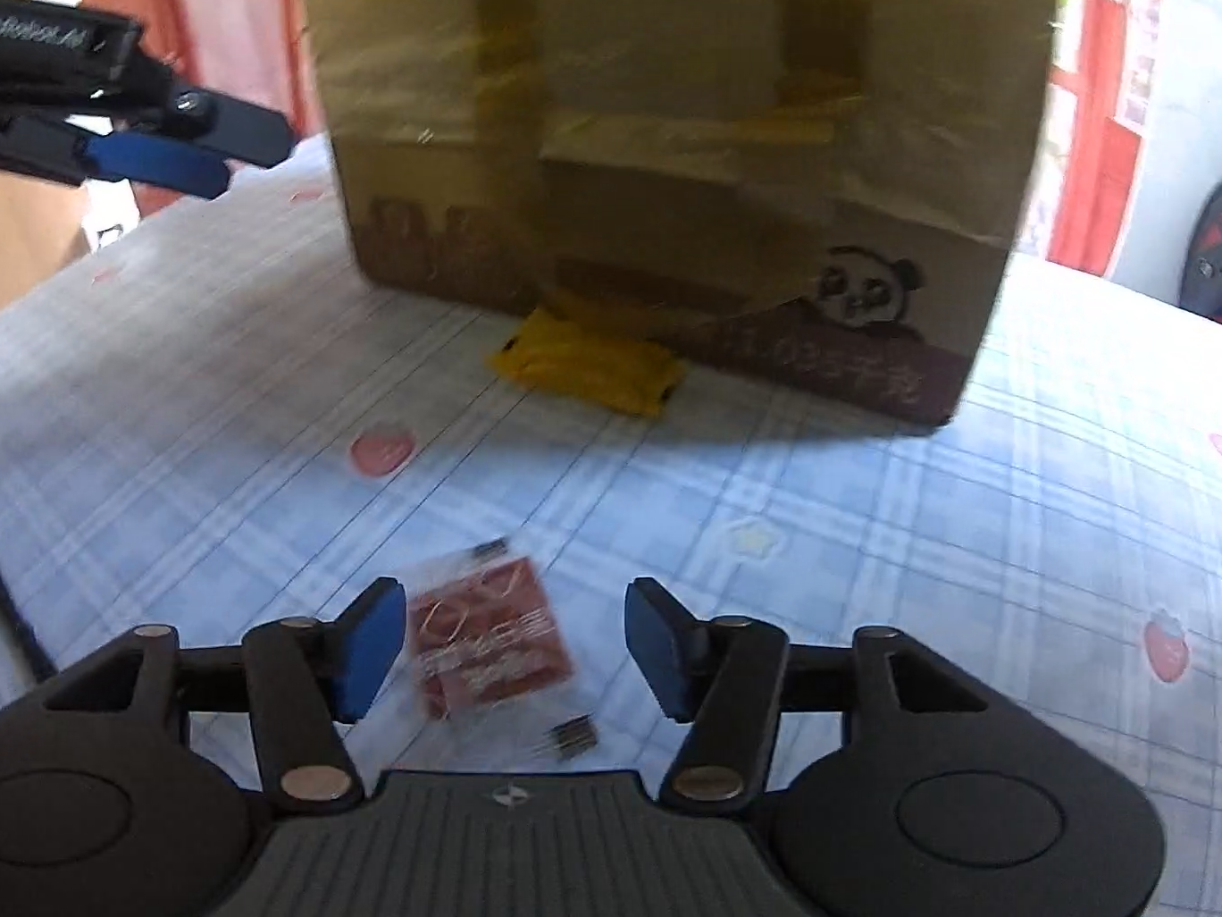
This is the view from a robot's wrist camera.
Would swinging the camera left bring the blue plaid cloth @ (146, 432) closer to the middle of the image?
yes
In a horizontally flipped, selfie-style version of this photo, is the blue plaid cloth @ (146, 432) on the right or left?
right
